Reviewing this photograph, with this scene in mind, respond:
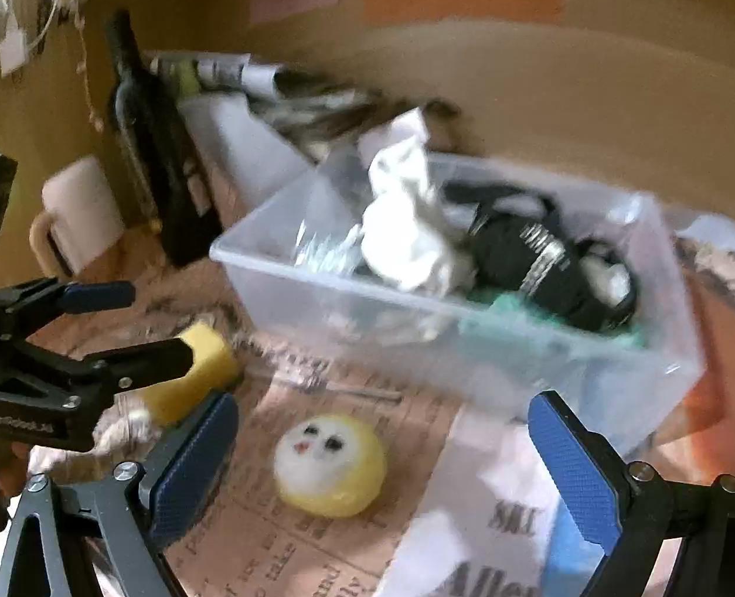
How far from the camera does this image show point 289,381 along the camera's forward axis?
0.211 meters

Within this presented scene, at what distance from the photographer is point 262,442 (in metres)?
0.180

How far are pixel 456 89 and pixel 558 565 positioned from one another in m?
0.388

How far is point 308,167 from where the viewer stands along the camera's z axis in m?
0.318

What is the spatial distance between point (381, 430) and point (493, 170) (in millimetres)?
196

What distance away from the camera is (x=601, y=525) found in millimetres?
56

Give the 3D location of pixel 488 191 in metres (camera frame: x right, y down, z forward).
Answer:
(0.062, -0.055, 0.173)

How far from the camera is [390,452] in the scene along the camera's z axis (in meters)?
0.167

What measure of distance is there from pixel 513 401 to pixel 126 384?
17.7 cm

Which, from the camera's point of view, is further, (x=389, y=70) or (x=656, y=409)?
(x=389, y=70)

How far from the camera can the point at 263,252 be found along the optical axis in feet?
0.777

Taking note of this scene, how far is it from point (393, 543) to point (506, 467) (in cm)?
6.4

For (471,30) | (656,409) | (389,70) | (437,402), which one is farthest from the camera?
(389,70)

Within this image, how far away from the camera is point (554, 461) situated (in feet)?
0.286

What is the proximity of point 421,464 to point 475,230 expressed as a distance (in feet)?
0.410

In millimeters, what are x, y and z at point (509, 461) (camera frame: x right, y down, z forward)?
(67, 79, 152)

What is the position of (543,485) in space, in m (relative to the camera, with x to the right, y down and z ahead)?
(0.081, 0.089, 0.139)

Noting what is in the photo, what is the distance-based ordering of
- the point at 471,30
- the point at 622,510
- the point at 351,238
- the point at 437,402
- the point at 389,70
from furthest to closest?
the point at 389,70 > the point at 471,30 > the point at 351,238 > the point at 437,402 > the point at 622,510

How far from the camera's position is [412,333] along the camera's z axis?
0.535 feet

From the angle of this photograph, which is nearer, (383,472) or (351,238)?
(383,472)

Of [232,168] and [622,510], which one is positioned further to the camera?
[232,168]

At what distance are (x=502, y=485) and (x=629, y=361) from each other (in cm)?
8.1

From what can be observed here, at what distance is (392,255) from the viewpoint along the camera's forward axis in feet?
0.612
